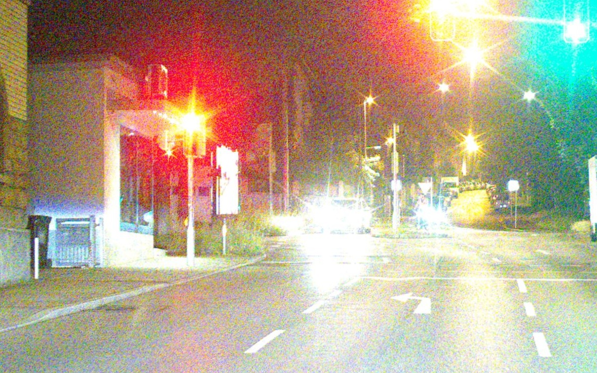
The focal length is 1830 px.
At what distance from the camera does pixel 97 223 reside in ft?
122

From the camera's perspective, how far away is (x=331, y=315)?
24023mm

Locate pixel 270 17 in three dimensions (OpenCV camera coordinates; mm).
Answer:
(-720, -4336, 47406)

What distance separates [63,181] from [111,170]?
1.12 meters

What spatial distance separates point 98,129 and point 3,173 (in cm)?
935

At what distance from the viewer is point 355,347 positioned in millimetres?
19187

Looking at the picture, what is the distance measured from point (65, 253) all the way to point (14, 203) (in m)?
8.74

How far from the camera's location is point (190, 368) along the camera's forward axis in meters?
16.5

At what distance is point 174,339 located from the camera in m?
19.9

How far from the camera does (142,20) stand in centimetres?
4672

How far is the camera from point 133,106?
37276 mm

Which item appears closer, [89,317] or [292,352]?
[292,352]

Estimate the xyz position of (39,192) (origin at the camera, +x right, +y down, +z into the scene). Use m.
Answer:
(-4.25, 0.09, 30.29)

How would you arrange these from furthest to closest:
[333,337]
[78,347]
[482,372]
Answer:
1. [333,337]
2. [78,347]
3. [482,372]

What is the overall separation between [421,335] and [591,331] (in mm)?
2165

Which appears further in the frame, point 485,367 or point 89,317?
point 89,317

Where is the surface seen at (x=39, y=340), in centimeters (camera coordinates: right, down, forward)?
(-280, 165, 1991)

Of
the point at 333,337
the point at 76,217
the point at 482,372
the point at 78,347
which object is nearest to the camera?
the point at 482,372

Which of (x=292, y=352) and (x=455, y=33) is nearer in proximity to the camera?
(x=292, y=352)

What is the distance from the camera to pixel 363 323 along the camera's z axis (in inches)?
891

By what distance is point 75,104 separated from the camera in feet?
123

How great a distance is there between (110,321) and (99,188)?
14.6 metres

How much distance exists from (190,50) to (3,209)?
19.8 metres
